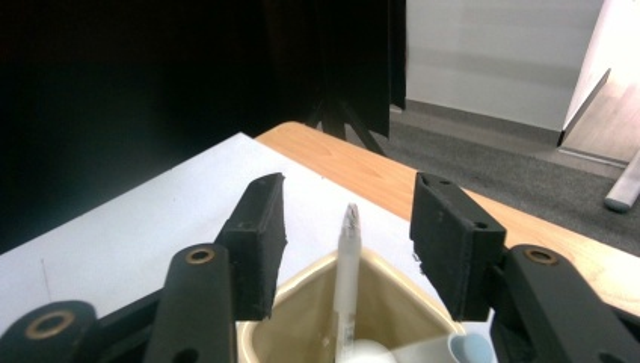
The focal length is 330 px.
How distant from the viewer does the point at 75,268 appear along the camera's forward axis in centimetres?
34.6

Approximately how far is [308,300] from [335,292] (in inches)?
0.63

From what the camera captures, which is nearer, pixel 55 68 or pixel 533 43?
pixel 55 68

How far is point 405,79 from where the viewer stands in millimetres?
1702

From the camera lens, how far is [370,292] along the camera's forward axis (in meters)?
0.176

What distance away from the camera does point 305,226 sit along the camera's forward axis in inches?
13.55

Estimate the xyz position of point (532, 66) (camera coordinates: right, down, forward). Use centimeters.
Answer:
(83.2, -44.5, 127.5)

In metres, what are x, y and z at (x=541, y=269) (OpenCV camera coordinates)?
(0.042, 0.017, 0.062)

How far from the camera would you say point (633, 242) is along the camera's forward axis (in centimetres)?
97.1

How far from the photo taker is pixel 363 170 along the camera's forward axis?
0.440 meters

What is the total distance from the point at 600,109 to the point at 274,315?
1951mm

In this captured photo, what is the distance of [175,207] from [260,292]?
14.34 inches

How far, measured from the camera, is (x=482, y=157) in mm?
1391

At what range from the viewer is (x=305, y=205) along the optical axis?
372mm

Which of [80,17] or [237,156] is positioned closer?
[237,156]

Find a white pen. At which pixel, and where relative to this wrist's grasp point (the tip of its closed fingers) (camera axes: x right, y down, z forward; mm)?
(347, 273), offset (5, 38, 48)

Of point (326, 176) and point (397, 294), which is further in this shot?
point (326, 176)

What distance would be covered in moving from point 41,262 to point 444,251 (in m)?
0.446
